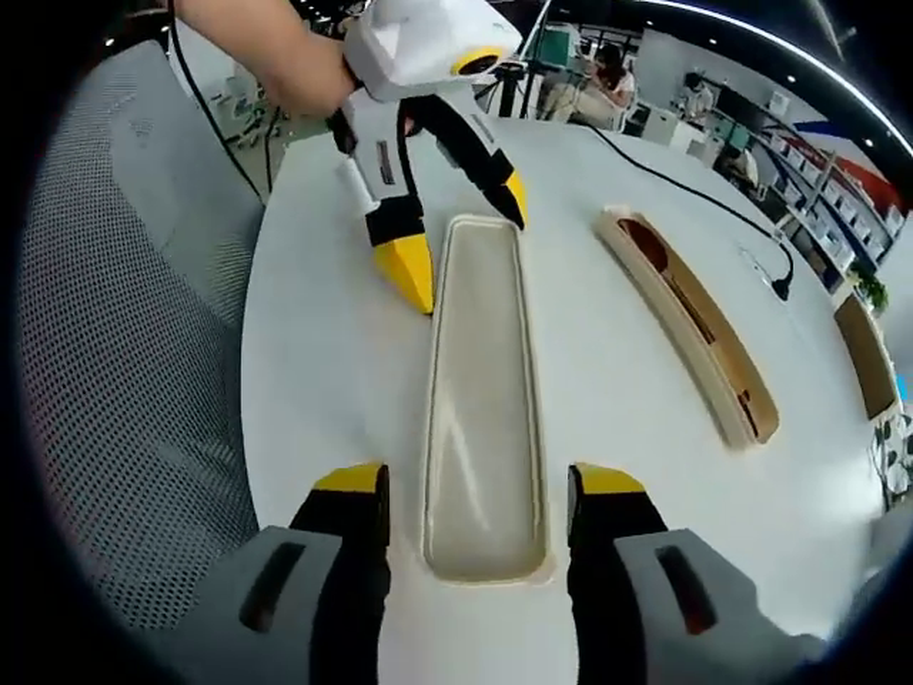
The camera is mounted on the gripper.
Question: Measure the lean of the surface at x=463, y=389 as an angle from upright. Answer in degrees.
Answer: 90

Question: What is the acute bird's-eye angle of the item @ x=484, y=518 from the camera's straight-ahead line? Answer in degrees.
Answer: 2

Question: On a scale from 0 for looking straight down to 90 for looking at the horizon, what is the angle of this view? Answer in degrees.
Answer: 34

